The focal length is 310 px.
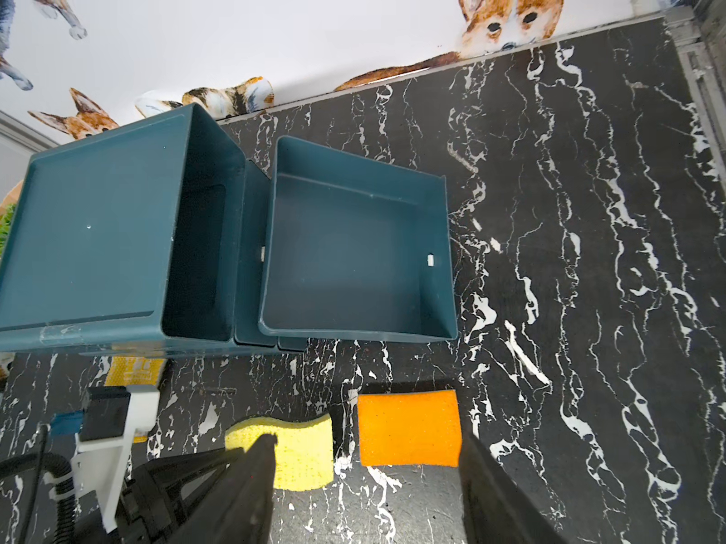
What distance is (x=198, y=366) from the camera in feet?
1.511

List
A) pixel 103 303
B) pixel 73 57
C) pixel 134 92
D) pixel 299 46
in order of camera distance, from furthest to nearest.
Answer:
pixel 134 92 → pixel 73 57 → pixel 299 46 → pixel 103 303

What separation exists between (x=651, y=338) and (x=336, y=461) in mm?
371

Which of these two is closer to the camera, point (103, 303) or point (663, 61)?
point (103, 303)

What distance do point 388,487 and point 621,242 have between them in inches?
14.69

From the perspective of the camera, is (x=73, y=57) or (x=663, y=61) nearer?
(x=663, y=61)

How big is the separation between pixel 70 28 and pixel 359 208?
533 mm

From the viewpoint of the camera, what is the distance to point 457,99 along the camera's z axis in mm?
453

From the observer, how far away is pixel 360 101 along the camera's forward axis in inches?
19.89

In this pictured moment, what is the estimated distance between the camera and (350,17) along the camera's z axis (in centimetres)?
44.8

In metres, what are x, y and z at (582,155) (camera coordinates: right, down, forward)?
(0.277, -0.137, 0.381)

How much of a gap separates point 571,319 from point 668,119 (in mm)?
260

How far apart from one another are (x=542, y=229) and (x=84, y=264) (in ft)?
1.531

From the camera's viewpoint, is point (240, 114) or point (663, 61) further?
point (240, 114)

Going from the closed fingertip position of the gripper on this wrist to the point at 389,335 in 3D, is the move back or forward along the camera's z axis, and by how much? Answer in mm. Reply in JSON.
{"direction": "forward", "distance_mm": 209}

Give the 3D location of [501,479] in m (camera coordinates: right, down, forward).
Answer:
(0.032, 0.045, 0.070)

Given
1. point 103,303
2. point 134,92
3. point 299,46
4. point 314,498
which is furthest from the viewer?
point 134,92

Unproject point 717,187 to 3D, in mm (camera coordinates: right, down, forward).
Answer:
(391, -87, 330)

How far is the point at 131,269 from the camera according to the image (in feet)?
0.782

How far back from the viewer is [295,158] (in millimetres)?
331

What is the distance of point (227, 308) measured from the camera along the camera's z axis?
11.42 inches

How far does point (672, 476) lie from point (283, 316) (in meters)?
0.395

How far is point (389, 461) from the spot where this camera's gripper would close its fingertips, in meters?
0.282

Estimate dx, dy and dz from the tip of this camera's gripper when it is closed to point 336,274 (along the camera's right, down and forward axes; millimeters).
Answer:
(-31, -49, 247)

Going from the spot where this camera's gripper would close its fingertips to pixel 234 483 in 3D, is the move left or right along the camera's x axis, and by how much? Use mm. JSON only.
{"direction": "left", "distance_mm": 33}

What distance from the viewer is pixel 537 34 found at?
455mm

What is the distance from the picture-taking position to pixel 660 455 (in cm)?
28.6
